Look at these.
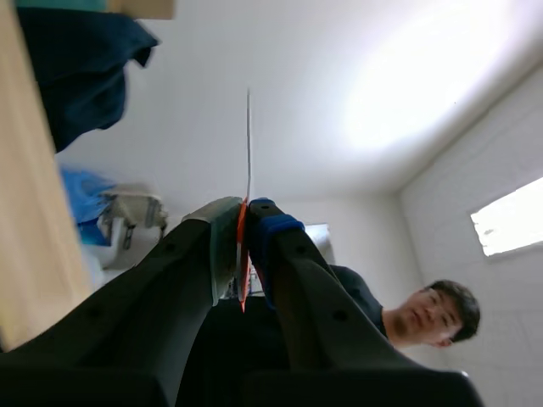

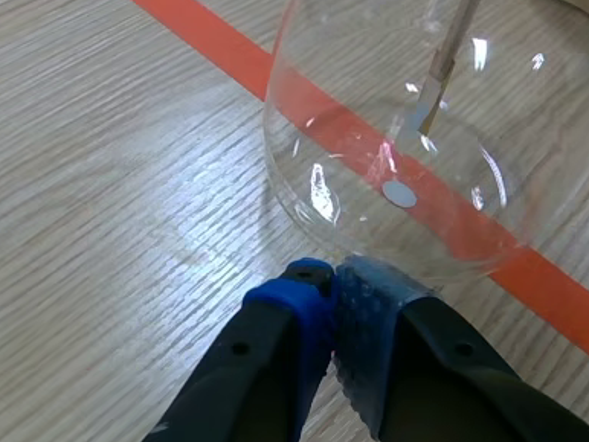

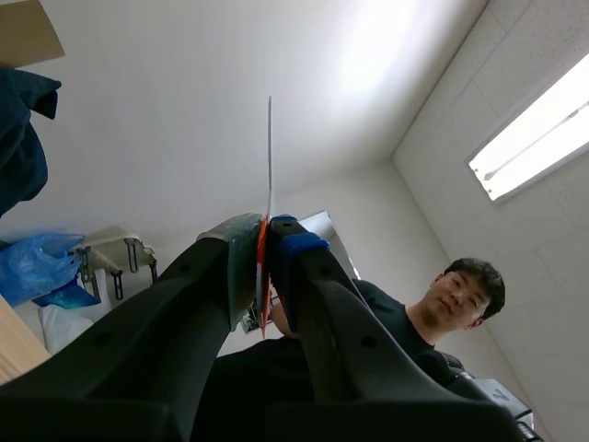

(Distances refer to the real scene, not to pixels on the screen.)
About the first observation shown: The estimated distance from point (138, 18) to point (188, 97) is 2.8 feet.
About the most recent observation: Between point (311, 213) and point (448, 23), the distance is 4.8 feet.
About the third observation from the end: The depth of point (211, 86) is 4.5 feet.
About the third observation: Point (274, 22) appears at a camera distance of 3.9 feet.
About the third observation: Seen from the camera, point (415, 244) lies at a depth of 8.6 feet.
